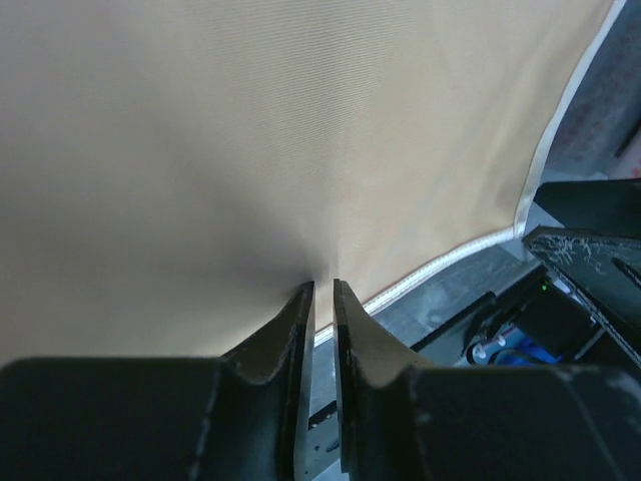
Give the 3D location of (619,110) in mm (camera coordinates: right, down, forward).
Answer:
(205, -92, 270)

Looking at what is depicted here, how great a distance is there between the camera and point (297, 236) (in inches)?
5.23

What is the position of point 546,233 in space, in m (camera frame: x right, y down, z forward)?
(0.102, -0.004, 0.180)

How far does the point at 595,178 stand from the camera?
0.347 m

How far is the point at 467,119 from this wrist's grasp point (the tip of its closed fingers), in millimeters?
87

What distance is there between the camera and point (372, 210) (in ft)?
0.487

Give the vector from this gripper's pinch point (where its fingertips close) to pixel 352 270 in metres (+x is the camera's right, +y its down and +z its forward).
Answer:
(0.012, -0.007, 0.014)

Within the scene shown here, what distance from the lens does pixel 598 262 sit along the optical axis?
0.174 m

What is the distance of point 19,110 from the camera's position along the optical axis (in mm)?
69

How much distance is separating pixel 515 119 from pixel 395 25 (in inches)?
3.67

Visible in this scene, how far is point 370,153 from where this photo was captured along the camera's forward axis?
12.9 cm

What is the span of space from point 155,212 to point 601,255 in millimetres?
181

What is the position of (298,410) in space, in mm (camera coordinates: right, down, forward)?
(-6, 39, 91)

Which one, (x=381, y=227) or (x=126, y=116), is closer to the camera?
(x=126, y=116)

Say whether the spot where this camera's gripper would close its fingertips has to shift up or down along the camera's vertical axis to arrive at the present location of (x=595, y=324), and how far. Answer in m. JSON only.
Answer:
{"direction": "down", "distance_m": 0.061}

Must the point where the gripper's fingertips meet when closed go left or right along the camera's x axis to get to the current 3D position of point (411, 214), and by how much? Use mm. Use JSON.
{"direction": "right", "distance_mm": 38}

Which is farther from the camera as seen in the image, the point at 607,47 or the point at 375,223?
the point at 607,47

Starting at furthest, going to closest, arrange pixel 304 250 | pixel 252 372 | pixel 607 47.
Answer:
pixel 607 47
pixel 304 250
pixel 252 372

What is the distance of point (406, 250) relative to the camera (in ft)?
0.590

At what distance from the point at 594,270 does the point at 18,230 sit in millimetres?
210

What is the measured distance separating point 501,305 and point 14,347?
0.388m

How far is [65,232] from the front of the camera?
88mm

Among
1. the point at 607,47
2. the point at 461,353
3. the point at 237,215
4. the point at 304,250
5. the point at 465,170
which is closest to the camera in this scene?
the point at 237,215

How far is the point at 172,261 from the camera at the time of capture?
0.361 feet

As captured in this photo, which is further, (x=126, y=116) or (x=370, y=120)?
(x=370, y=120)

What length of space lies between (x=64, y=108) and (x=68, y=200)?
0.021 m

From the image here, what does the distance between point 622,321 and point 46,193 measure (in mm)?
226
